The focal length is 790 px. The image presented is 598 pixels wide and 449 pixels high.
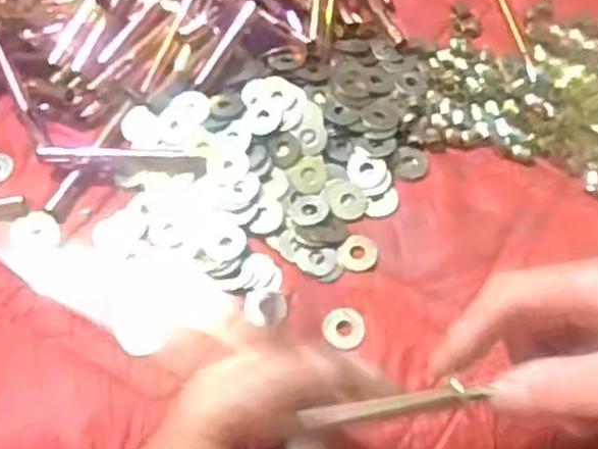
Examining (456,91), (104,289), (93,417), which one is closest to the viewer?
(93,417)

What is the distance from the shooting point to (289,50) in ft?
1.596

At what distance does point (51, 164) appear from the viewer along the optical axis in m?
0.461

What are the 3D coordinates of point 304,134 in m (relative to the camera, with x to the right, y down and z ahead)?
(0.003, -0.052, 0.453)

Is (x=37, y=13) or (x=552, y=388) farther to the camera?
(x=37, y=13)

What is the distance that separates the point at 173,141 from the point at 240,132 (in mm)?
41

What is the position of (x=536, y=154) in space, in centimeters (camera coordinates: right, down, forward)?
(14.2, -4.2, 46.2)

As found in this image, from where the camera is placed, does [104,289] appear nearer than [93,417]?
No

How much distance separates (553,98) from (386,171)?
0.117 m

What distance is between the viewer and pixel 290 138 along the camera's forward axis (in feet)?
1.485

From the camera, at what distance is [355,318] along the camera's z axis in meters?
0.409

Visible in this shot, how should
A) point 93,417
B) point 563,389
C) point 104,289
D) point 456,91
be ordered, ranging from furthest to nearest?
point 456,91, point 104,289, point 93,417, point 563,389

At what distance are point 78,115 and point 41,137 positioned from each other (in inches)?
0.97

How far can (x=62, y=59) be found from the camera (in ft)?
1.561

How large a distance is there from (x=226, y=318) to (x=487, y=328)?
0.158 meters

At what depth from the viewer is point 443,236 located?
430 mm

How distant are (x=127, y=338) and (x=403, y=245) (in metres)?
0.154

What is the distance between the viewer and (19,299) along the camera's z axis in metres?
0.426

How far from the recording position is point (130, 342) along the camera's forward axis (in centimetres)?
40.9

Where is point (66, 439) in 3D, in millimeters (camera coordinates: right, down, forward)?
(-109, 101, 382)

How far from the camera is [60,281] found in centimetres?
43.0

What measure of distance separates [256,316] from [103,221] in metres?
0.106

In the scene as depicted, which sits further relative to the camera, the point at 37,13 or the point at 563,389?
the point at 37,13
